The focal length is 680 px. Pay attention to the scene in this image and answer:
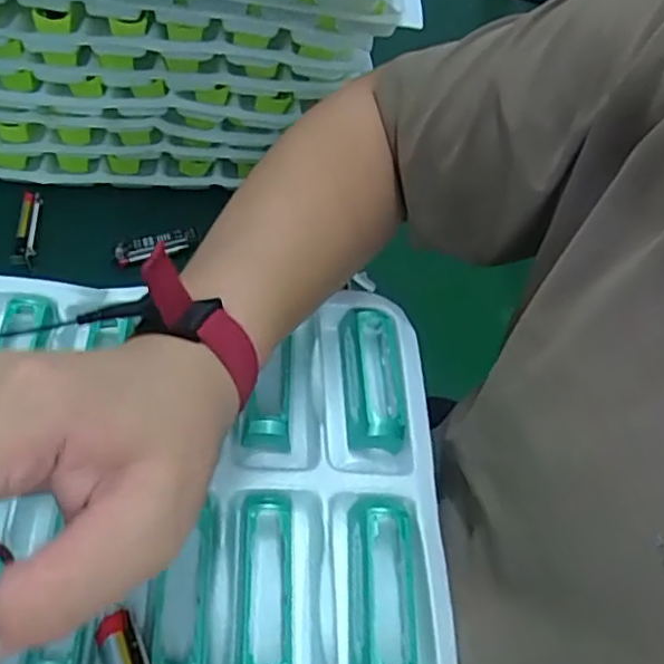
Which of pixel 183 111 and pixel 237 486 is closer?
pixel 237 486

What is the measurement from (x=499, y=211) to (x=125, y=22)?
302 mm

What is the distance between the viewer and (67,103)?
19.28 inches

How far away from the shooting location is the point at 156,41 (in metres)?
0.441

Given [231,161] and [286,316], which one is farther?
[231,161]

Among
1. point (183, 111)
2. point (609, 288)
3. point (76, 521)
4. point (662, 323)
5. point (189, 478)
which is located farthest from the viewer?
point (183, 111)

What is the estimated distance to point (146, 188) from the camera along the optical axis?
1.814ft

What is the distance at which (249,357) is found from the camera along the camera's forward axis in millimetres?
271

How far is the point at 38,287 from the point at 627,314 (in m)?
0.310

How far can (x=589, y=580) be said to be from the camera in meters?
0.268

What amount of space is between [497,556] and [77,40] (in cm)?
41.3

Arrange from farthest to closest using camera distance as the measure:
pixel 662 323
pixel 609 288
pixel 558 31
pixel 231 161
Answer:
pixel 231 161
pixel 558 31
pixel 609 288
pixel 662 323

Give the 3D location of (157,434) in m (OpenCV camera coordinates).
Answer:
(-0.054, 0.031, 0.208)

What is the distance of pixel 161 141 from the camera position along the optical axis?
1.738 ft

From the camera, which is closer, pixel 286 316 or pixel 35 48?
pixel 286 316

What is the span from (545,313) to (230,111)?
30.2 centimetres

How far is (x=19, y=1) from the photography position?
0.431m

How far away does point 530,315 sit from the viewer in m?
0.316

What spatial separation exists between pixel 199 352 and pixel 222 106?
30.4cm

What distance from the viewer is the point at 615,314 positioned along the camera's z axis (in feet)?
0.865

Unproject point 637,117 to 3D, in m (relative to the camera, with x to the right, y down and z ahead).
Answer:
(0.111, -0.080, 0.257)

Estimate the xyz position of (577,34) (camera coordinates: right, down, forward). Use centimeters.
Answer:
(10.1, -12.5, 28.4)

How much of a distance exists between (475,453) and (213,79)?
1.063ft
